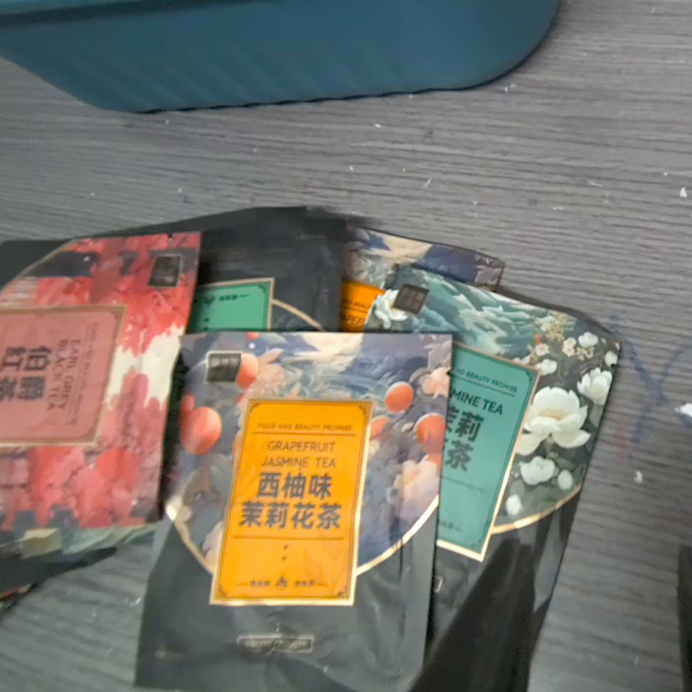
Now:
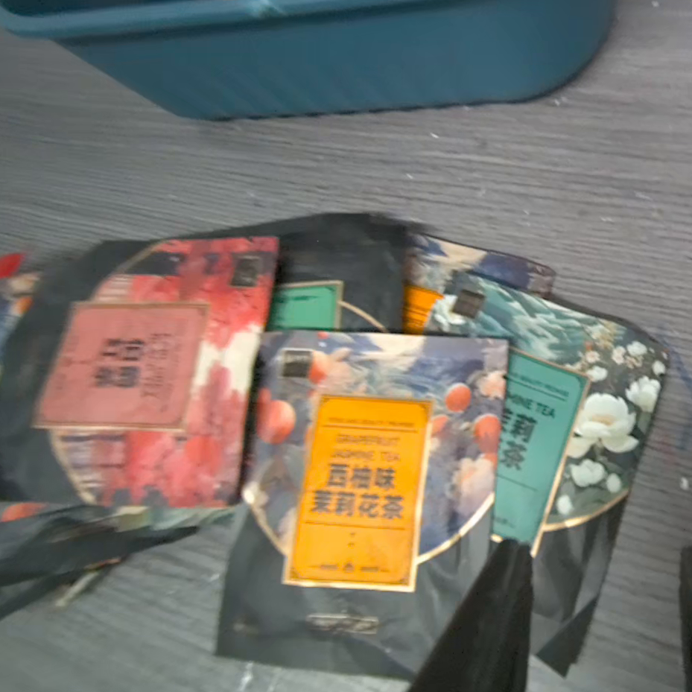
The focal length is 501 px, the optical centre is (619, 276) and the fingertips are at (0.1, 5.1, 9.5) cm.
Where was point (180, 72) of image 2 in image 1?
[94, 58]
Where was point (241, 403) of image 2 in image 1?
[161, 412]
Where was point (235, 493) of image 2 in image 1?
[156, 509]
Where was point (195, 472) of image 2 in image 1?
[109, 489]
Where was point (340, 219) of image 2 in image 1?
[273, 213]
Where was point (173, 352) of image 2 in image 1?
[84, 360]
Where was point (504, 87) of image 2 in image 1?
[450, 73]
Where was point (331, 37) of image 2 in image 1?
[257, 18]
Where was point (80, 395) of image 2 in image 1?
out of view
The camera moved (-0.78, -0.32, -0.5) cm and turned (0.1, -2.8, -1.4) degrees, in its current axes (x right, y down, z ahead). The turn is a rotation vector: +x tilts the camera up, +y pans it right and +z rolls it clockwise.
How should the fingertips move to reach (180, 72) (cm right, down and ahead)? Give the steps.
Same point in image 1: (94, 58)
Lens distortion: small
Without the rotation = (94, 58) rotated by (-0.1, 2.8, 1.4) degrees = (148, 57)
Disparity in x = 148 - 180 = -32 px
Pixels from centre = 148 - 619 = -471 px
Depth = (focal length * move right - pixels from centre * move ahead) / disparity = (501 * (-0.78) - (-471) * (-0.5)) / (-32) = (-390.78 - 235.5) / (-32) = -626.28 / (-32) = 19.6 cm
Right of the camera ~ -17.2 cm
Down from the camera ~ -7.5 cm
Offset = (right, down, depth) - fingertips = (-17.2, -7.5, 19.6) - (0.1, 5.1, 9.5) = (-17.3, -12.6, 10.1) cm
Between the fingers? no
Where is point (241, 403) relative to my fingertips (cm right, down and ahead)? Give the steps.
Same point in image 1: (161, 412)
Lens distortion: small
Without the rotation = (161, 412) rotated by (-0.1, 2.8, 1.4) degrees = (201, 397)
Disparity in x = 201 - 241 = -40 px
Pixels from centre = 201 - 619 = -418 px
Depth = (focal length * move right - pixels from centre * move ahead) / disparity = (501 * (-0.78) - (-418) * (-0.5)) / (-40) = (-390.78 - 209) / (-40) = -599.78 / (-40) = 15.0 cm
Right of the camera ~ -11.3 cm
Down from the camera ~ 3.5 cm
Offset = (right, down, depth) - fingertips = (-11.3, 3.5, 15.0) - (0.1, 5.1, 9.5) = (-11.4, -1.6, 5.5) cm
Between the fingers? no
